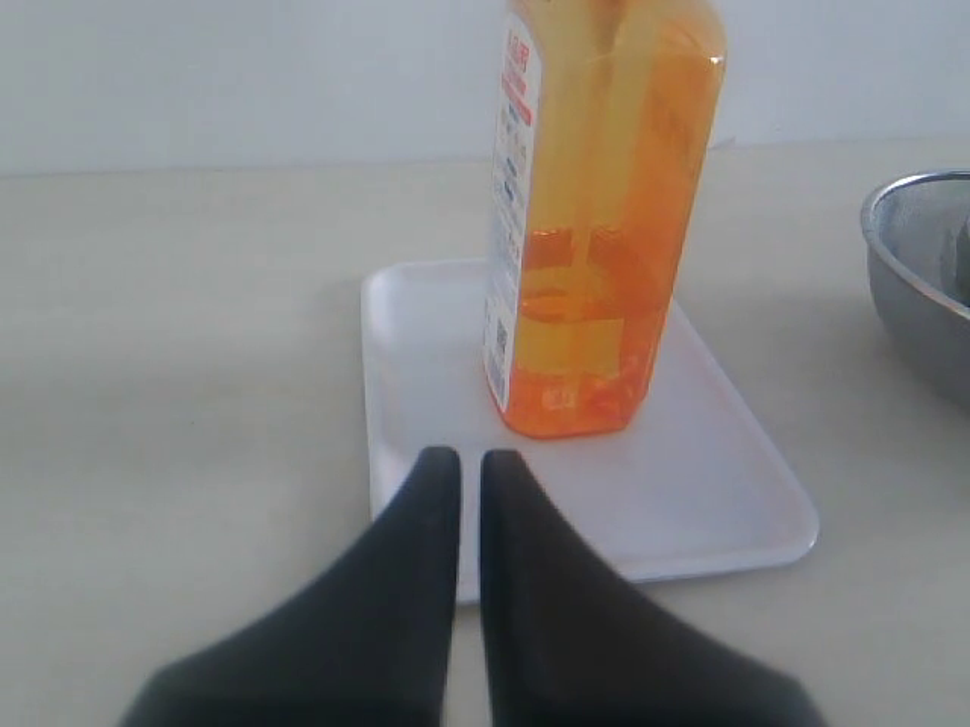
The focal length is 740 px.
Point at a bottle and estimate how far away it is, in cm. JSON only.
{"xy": [611, 82], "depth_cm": 27.6}
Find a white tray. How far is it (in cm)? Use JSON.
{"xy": [688, 492], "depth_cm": 35.3}
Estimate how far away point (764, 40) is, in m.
0.655
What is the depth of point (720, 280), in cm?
51.5
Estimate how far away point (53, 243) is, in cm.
54.8
